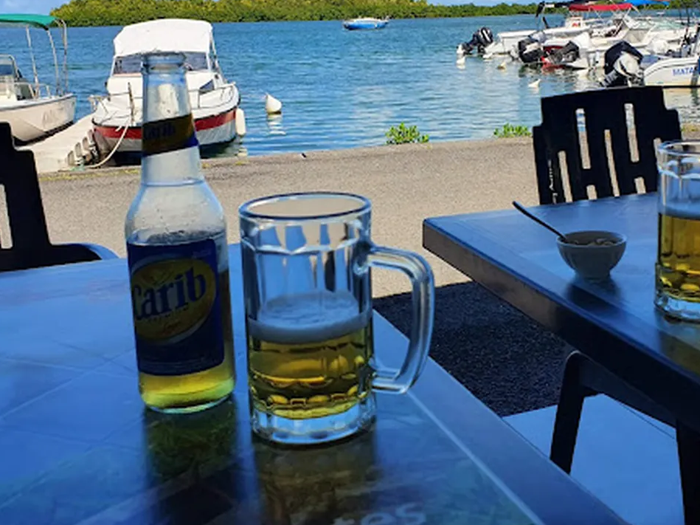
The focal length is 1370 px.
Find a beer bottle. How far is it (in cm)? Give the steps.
Location: (178, 256)
Endpoints: (161, 54), (187, 409)
Size in pixels = √((187 − 161)² + (409 − 54)²) = 356 px
Real size ≈ 21.7 cm
Depth = focal length × real size ÷ size in pixels = 1370 × 21.7 ÷ 356 = 83.5 cm
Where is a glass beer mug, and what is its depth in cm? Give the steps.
Location: (319, 316)
Endpoints: (315, 192), (324, 442)
Size in pixels = √((324 − 315)² + (442 − 192)²) = 250 px
Real size ≈ 15.0 cm
Depth = focal length × real size ÷ size in pixels = 1370 × 15.0 ÷ 250 = 82.2 cm
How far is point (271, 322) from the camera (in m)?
0.82
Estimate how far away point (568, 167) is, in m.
1.11
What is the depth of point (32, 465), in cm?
81.7
